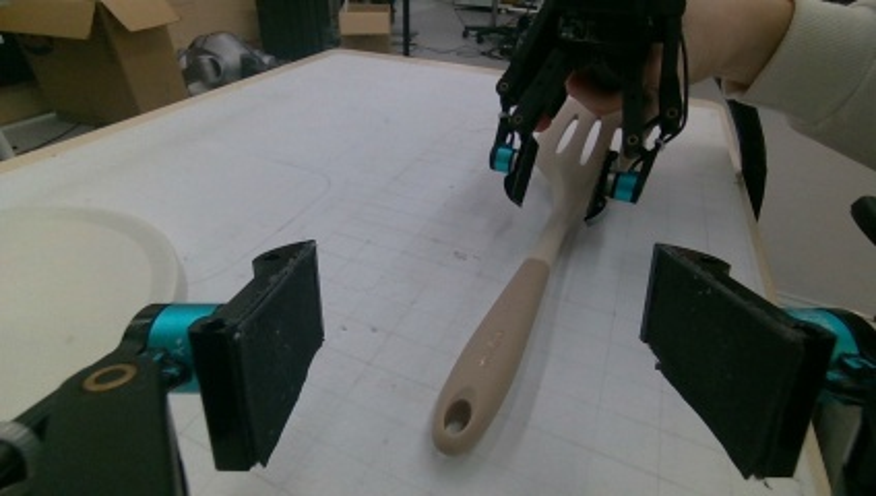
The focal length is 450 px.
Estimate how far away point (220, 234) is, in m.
0.270
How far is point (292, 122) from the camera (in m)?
0.426
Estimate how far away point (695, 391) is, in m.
0.082
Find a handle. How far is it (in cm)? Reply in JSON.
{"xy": [484, 368], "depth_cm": 17.3}
